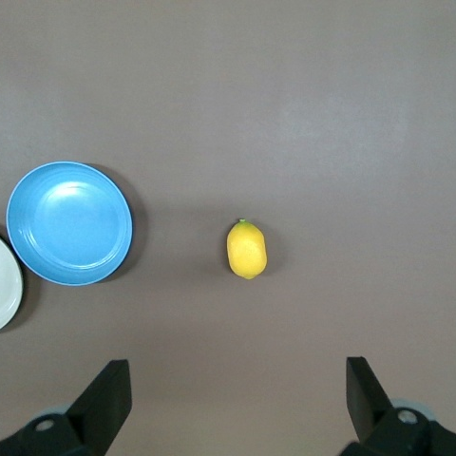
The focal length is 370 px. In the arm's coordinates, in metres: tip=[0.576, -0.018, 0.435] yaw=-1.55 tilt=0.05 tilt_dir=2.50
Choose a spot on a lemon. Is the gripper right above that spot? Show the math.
Lemon: pixel (247, 256)
Where the gripper would land: (261, 225)
Gap right in the picture ≈ -0.021 m
Gap up in the picture ≈ -0.039 m
Picture right, in the arm's axes = (cos(yaw), sin(yaw)) = (cos(-1.55), sin(-1.55)) = (0.021, -1.000)
Picture up, in the arm's axes = (-sin(yaw), cos(yaw)) = (1.000, 0.021)
Move = gap right × picture right + gap up × picture up = -0.021 × (0.021, -1.000) + (-0.039) × (1.000, 0.021) = (-0.039, 0.020) m
Target = tip + move = (0.576, -0.018) + (-0.039, 0.020) = (0.537, 0.002) m
Length of the move = √((-0.039)² + 0.020²) = 0.044 m
Lined up (within 0.02 m)? 0.044 ≥ 0.02, so no
